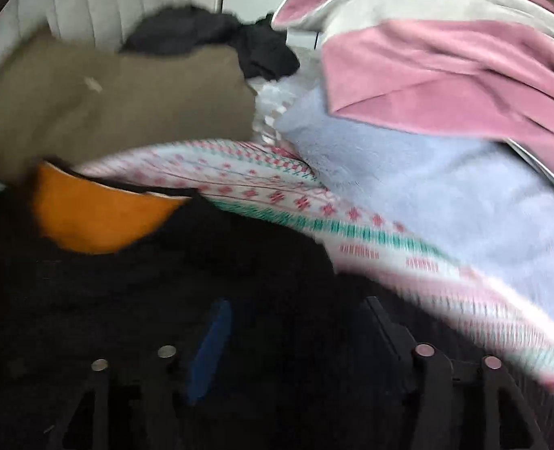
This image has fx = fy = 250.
<question>what is distance of pixel (383, 205) to the camera
In m, please. Digits only.</question>
<answer>0.236</answer>
<question>Could you estimate how far pixel (479, 205) is from the camera? In m, please. Digits only.</question>
<answer>0.184</answer>
<question>Depth check: is pixel (465, 145) in front of pixel (194, 344) from the camera's point of view?</question>
<answer>No.</answer>
<question>does pixel (198, 79) sit closer to the lens than pixel (495, 270) does</question>
<answer>No.</answer>
<question>the depth at pixel (483, 229)? In m, please. Digits only.</question>
<answer>0.190</answer>
<question>What's the as-the-crow-flies distance from pixel (479, 205) to pixel (383, 205)? In m, please. Digits only.</question>
<answer>0.103</answer>
